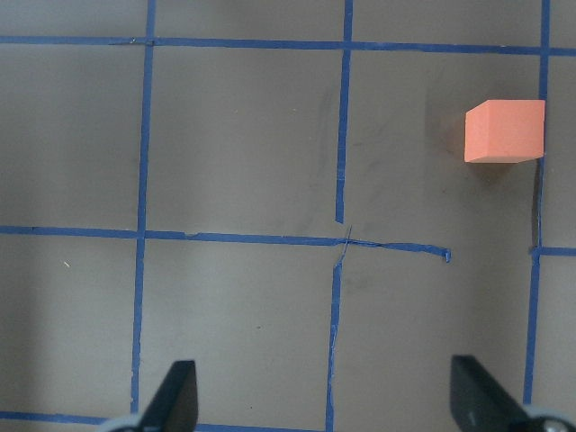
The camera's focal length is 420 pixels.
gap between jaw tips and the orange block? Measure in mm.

About 386 millimeters.

